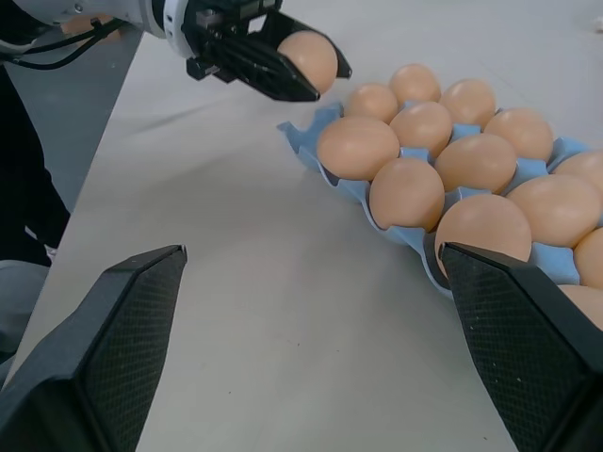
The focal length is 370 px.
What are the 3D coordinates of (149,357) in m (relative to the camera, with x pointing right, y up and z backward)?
(-0.030, -0.027, -0.075)

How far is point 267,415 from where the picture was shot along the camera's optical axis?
0.548ft

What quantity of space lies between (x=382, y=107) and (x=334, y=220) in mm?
99

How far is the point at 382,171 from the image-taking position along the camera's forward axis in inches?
8.73

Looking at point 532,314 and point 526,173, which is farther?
point 526,173

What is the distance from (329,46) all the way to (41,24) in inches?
9.50

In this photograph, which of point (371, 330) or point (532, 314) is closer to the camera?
point (532, 314)

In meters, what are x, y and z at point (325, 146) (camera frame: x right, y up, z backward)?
(0.019, 0.051, -0.241)

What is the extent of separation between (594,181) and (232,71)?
0.235 meters

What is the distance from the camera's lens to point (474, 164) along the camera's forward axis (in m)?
0.223

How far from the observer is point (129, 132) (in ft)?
1.125

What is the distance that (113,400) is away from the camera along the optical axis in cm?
6.1

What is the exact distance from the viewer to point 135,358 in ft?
0.225

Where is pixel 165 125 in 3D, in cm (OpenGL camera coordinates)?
(-12.2, 9.3, -34.6)

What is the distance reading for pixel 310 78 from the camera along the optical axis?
0.773ft

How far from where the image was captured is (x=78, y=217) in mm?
271

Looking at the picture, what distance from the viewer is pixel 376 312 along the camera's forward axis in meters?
0.193

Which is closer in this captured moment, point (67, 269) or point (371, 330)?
point (371, 330)

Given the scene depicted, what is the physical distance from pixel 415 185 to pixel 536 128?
0.106 m

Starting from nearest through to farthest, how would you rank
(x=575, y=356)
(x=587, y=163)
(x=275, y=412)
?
(x=575, y=356), (x=275, y=412), (x=587, y=163)

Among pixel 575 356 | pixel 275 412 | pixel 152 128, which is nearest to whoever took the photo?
pixel 575 356

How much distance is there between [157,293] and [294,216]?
17.1 centimetres

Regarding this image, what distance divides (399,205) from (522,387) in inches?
5.79
